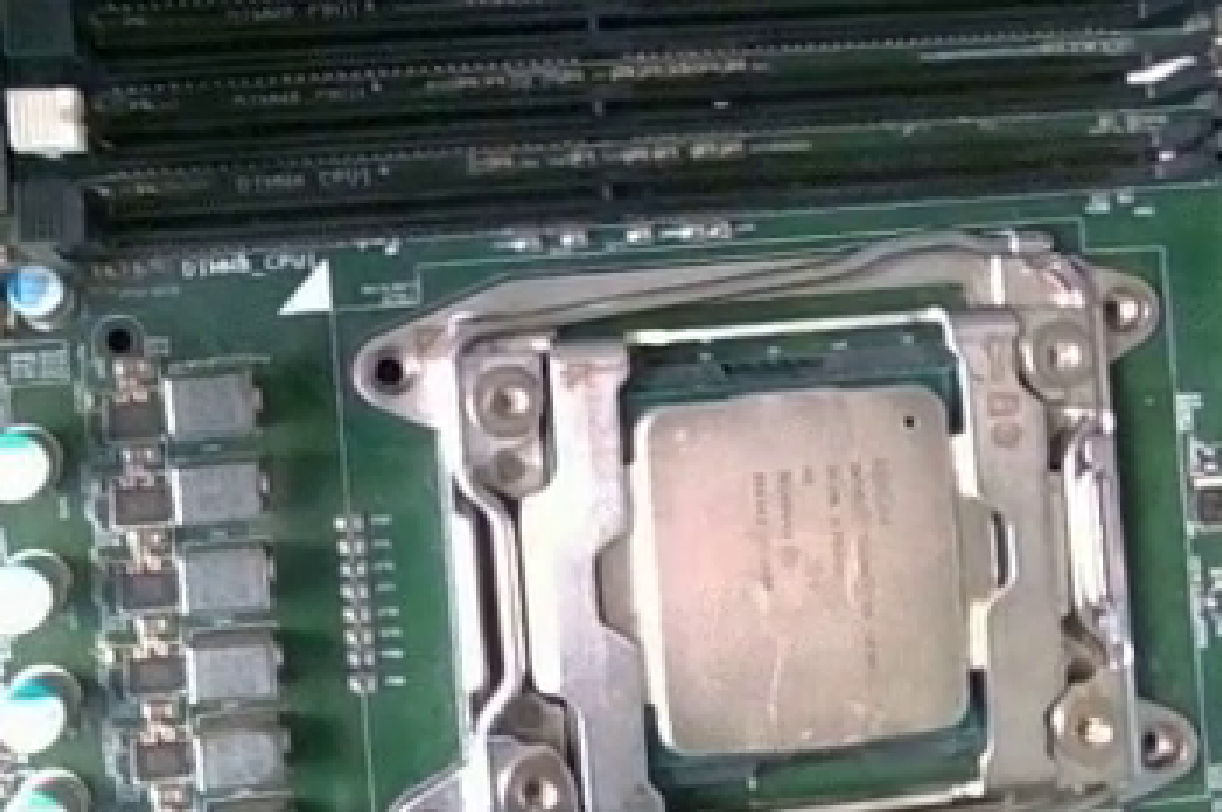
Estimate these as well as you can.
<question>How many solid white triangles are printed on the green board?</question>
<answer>There is one solid white triangle printed on the board.</answer>
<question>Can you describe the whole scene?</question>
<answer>A green circuit board fills the view, with a silver processor held in a metal frame toward the lower right. Long dark memory slots run across the top. Down the left side are grey square components and round capacitors with blue-green and silver tops.</answer>
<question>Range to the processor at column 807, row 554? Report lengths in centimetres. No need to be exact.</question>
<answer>16</answer>
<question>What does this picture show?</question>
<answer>It shows a close-up of a green computer motherboard with a processor seated in a metal socket frame.</answer>
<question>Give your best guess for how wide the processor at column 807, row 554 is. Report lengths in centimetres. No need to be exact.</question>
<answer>4</answer>
